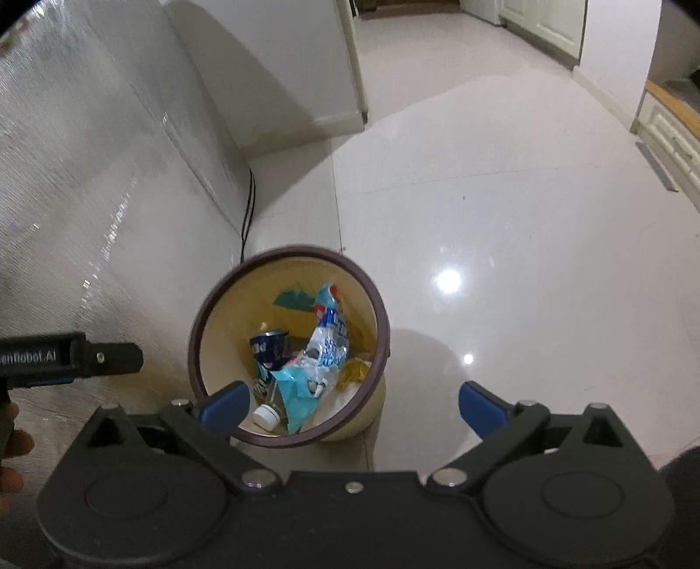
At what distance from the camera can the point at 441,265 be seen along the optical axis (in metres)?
0.664

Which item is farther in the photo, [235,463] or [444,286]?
[444,286]

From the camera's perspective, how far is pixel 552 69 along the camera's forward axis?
105.6cm

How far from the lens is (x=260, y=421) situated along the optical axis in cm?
37.5

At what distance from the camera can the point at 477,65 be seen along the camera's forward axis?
3.639ft

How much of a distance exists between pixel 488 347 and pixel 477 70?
4.076ft

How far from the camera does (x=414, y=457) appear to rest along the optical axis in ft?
1.642

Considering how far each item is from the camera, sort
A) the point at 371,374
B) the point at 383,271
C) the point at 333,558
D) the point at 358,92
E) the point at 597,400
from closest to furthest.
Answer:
the point at 333,558, the point at 371,374, the point at 597,400, the point at 383,271, the point at 358,92

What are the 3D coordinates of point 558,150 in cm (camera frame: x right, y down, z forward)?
(61.6, -46.8, 77.6)

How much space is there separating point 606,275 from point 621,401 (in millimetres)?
283

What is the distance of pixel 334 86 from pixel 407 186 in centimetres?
39.1

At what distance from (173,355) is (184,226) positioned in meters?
0.241

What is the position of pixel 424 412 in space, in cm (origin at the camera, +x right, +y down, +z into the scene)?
(11.6, 18.7, 53.5)

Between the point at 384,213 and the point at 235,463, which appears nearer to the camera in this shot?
the point at 235,463

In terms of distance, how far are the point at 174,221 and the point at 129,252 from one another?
0.452ft

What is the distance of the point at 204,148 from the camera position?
625mm

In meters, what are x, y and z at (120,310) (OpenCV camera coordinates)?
(-0.323, 0.009, 0.360)

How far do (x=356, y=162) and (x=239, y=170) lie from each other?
1.091ft

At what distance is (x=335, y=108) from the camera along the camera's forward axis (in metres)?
0.872

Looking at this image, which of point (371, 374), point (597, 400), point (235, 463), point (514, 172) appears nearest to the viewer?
point (235, 463)

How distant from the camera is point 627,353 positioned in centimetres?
48.7

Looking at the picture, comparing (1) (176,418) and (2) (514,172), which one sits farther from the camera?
(2) (514,172)

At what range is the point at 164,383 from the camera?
42.7 cm
